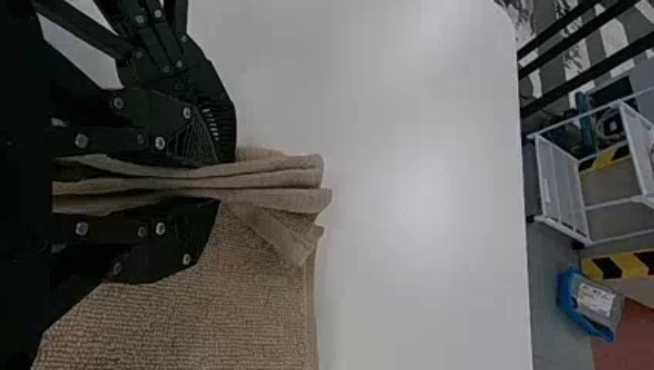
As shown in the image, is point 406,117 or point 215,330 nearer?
point 215,330

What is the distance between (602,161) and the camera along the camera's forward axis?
6.290 feet

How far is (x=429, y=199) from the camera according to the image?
349 mm

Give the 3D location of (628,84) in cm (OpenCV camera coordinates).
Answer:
(179.4, -60.3, 201.0)

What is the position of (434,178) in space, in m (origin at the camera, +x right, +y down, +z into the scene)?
(0.111, -0.006, 0.362)

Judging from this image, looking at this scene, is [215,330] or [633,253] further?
[633,253]

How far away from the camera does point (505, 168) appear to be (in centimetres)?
42.2

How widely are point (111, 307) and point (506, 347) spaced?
1.101ft

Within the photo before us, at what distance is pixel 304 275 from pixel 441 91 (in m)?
0.30

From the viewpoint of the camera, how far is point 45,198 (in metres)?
0.10

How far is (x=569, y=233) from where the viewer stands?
174.4 cm

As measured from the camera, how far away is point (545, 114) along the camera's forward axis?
2.16m

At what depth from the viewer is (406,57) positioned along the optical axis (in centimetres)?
41.5

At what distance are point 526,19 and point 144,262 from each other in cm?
330.4

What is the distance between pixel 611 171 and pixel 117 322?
7.754 feet

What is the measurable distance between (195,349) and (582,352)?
2020 mm

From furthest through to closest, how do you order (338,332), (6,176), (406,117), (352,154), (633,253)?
(633,253), (406,117), (352,154), (338,332), (6,176)

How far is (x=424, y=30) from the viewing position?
453 mm

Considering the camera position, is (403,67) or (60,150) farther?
(403,67)

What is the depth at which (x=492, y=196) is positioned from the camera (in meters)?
0.39

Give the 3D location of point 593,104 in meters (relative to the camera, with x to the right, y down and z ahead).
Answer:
(1.708, -0.521, 2.170)

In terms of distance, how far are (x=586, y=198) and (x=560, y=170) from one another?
0.22m

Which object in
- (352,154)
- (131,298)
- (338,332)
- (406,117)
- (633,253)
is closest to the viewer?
(131,298)
